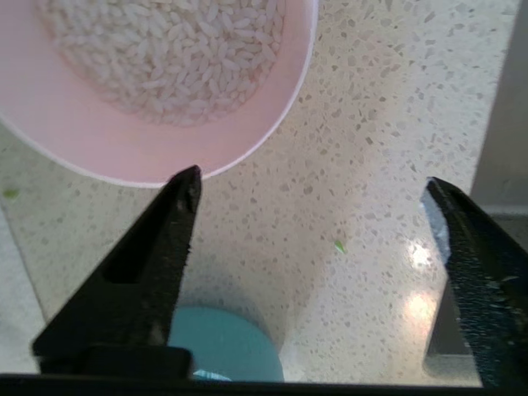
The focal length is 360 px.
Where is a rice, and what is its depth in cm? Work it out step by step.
Position in the image: (174, 56)
Edge pixels: (69, 63), (273, 63)
Apparent size = 273 - 69 = 204 px
Real size: about 9.3 cm
Depth = focal length * real size / apparent size = 360 * 9.3 / 204 = 16.4 cm
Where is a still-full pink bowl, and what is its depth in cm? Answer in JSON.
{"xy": [98, 141], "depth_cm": 15.7}
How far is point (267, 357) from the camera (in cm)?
22.1
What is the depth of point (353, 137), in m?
0.186
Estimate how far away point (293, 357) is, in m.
0.249
